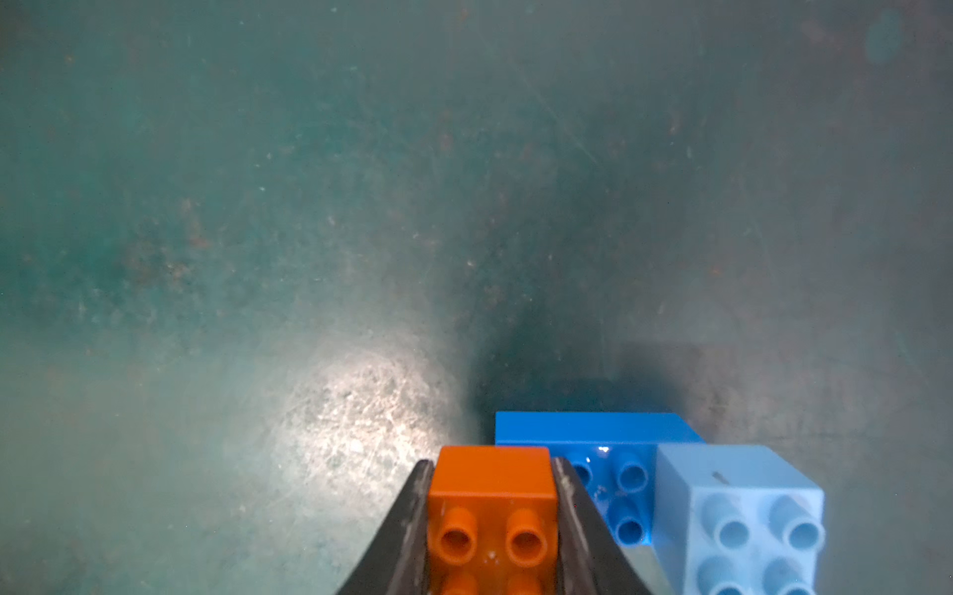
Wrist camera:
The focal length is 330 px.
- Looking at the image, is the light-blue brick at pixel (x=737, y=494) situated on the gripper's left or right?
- right
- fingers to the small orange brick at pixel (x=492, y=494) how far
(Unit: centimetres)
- 2.4 cm
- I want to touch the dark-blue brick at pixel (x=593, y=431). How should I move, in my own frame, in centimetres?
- right 3.5 cm, up 0.6 cm, forward 1.3 cm
